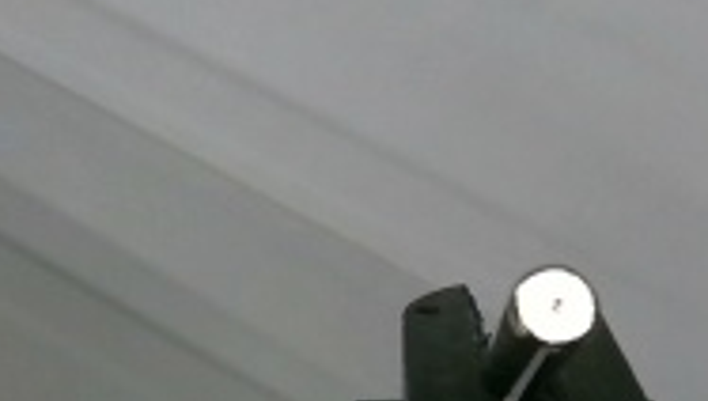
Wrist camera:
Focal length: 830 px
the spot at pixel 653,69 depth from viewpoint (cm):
23.7
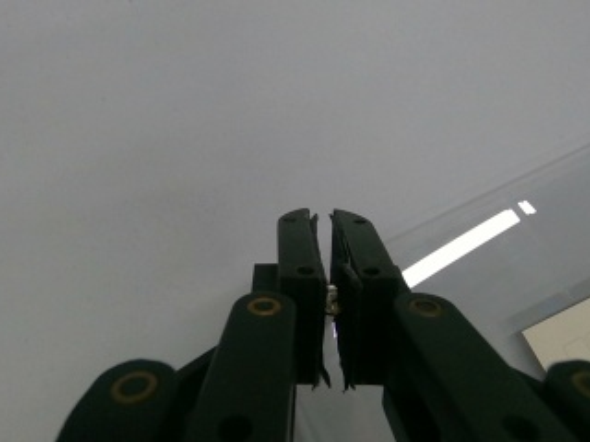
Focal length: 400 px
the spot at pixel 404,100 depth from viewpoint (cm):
17.0
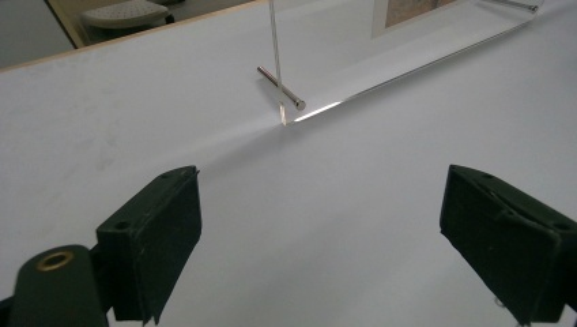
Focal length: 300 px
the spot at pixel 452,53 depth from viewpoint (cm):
29.3
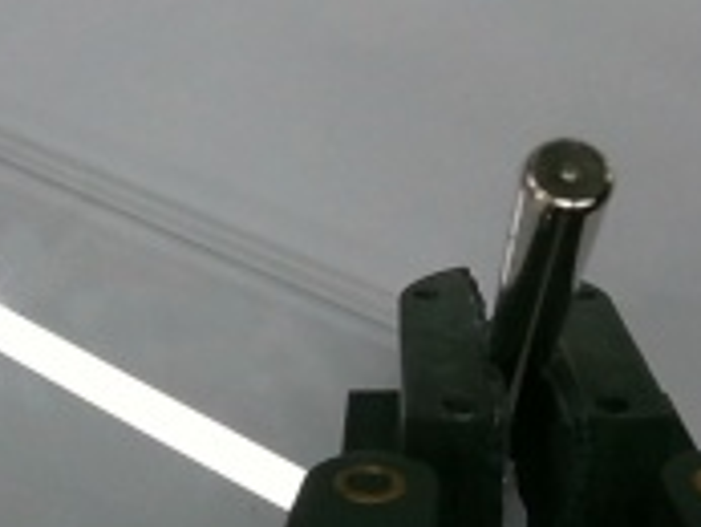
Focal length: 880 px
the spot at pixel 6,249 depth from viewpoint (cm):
13.5
